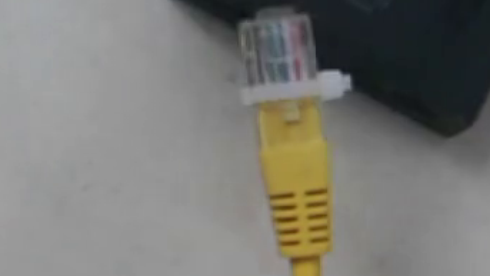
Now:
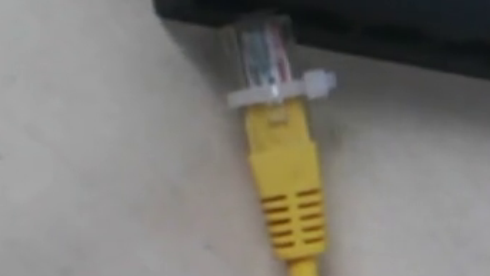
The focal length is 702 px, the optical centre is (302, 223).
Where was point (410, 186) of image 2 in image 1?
[414, 170]
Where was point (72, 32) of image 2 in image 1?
[156, 96]
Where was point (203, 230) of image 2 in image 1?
[264, 223]
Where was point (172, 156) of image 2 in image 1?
[235, 173]
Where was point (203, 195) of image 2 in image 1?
[261, 197]
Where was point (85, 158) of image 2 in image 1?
[176, 182]
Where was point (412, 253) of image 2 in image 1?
[422, 220]
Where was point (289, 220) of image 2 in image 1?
moved
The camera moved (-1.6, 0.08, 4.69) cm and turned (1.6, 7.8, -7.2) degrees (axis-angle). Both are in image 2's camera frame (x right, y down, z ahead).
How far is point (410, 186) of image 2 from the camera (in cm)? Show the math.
In image 1: (414, 170)
Lens distortion: small
Corrected for the turn = (414, 170) rotated by (-1.6, -7.8, 7.2) degrees = (322, 198)
Shift in x = 322 - 410 = -88 px
Pixels from centre = 322 - 302 = 20 px
Depth = (focal length × move right - pixels from centre × move ahead) / shift = (702 × (-1.6) - 20 × 4.69) / (-88) = (-1123.2 - 93.8) / (-88) = -1217 / (-88) = 13.8 cm
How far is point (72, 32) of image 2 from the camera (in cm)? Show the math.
In image 1: (156, 96)
Lens distortion: small
Corrected for the turn = (156, 96) rotated by (-1.6, -7.8, 7.2) degrees = (71, 88)
Shift in y = 88 - 32 = 56 px
Pixels from centre = 88 - 223 = -135 px
Depth = (focal length × move down - pixels from centre × move ahead) / shift = (702 × 0.08 - (-135) × 4.69) / 56 = (56.16 - (-633.15)) / 56 = 689.31 / 56 = 12.3 cm
